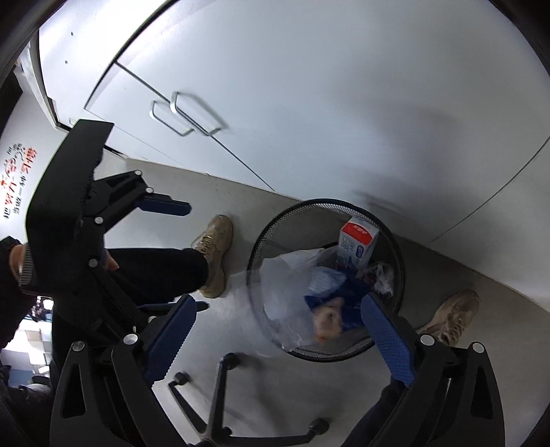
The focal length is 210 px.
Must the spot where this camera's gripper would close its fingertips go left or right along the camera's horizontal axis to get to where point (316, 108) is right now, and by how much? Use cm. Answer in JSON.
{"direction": "right", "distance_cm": 3.5}

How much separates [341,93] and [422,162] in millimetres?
103

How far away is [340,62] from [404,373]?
17.4cm

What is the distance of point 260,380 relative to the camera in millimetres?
611

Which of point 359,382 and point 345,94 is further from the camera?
point 359,382

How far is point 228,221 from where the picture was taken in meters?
0.736

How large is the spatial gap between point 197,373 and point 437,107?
40.38 inches

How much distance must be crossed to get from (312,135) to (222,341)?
28.82 inches

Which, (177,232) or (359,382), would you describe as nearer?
(359,382)

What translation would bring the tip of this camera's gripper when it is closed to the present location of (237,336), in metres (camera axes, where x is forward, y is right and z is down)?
(0.547, -0.141, 0.314)

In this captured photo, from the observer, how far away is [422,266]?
1.296ft

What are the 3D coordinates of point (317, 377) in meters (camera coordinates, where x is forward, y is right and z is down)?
(0.546, 0.123, 0.438)

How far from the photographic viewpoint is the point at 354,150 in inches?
8.26

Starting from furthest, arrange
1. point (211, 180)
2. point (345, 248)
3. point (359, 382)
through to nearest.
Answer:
point (211, 180), point (359, 382), point (345, 248)

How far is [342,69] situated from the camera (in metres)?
0.110

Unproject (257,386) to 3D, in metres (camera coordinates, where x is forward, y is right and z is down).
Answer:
(0.610, -0.071, 0.528)

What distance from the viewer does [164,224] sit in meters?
0.921

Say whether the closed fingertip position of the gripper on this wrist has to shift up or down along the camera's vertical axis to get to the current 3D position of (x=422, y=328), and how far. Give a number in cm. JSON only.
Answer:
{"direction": "down", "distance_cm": 15.9}

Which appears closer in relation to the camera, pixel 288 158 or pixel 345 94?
pixel 345 94

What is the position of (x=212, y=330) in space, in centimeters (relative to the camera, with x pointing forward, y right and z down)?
(71.9, -24.5, 35.3)

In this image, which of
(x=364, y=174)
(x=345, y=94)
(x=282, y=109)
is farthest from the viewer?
(x=364, y=174)

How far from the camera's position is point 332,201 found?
0.292 meters

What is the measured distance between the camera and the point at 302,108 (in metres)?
0.179

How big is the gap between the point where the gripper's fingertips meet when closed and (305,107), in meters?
0.168

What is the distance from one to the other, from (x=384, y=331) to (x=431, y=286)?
1.426 ft

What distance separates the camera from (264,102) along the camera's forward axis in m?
0.190

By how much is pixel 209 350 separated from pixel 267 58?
34.22 inches
